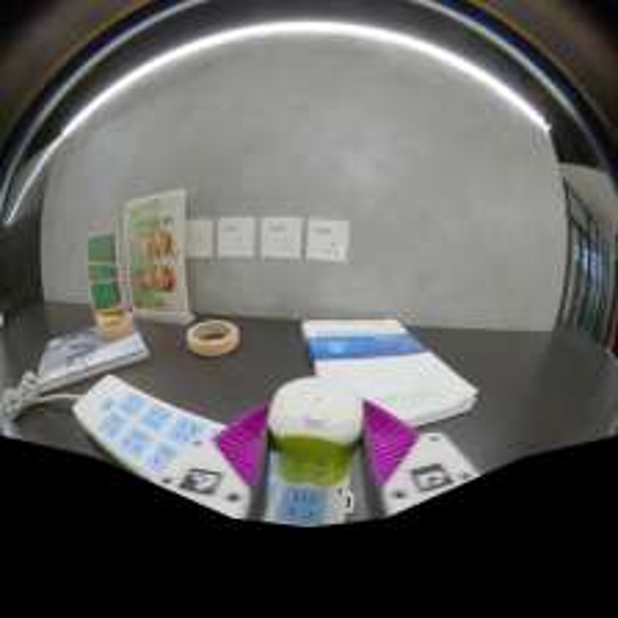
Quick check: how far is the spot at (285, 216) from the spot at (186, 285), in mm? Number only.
270
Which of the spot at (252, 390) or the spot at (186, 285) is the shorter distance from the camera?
spot at (252, 390)
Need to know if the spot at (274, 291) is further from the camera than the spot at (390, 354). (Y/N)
Y
